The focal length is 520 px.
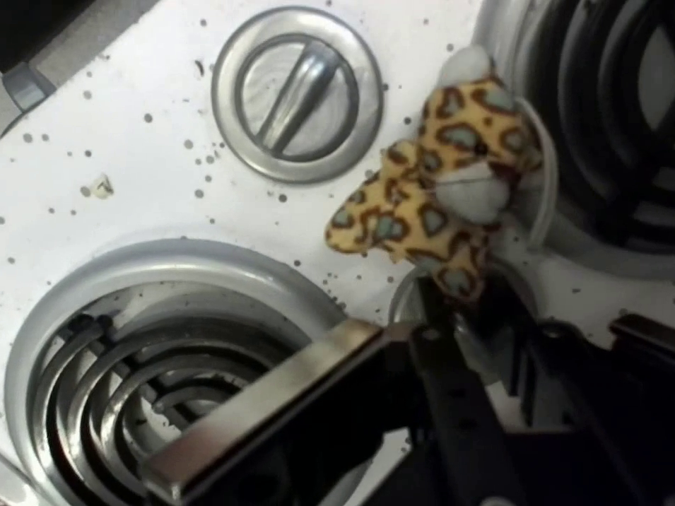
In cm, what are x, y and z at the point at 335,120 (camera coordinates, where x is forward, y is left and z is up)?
(16.1, 0.1, 4.1)

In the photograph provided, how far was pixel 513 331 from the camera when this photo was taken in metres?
0.13

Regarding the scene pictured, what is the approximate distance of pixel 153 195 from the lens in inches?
7.19

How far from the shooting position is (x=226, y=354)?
0.18 m

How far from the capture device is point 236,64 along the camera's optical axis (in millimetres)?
163

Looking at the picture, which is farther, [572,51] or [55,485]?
[55,485]

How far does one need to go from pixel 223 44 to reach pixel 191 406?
0.423 ft

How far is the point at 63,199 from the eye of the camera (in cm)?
18.5

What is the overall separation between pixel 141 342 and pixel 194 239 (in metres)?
0.04

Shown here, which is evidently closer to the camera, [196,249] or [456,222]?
[456,222]

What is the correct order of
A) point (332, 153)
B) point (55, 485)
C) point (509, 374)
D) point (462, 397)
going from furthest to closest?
point (55, 485) → point (332, 153) → point (509, 374) → point (462, 397)

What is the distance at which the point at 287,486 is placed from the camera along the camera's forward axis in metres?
0.09

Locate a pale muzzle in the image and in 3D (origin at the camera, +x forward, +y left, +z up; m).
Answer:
(473, 193), at (0.135, -0.036, 0.016)

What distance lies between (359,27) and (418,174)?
0.178ft

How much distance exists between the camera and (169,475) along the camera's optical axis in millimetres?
86

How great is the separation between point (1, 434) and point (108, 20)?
65.4 cm

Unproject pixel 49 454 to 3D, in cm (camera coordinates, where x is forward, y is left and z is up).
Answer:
(19.9, 10.5, -7.4)

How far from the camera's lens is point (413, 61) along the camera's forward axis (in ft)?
0.54
